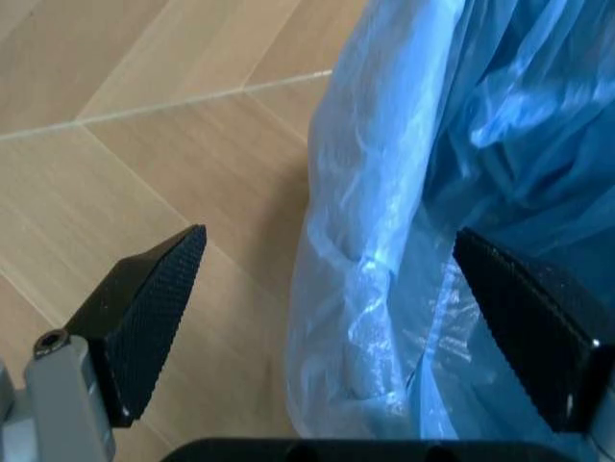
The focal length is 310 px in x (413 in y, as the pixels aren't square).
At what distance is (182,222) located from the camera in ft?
1.136

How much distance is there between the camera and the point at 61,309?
313 mm

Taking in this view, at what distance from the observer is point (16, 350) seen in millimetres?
302

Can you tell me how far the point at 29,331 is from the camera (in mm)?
306
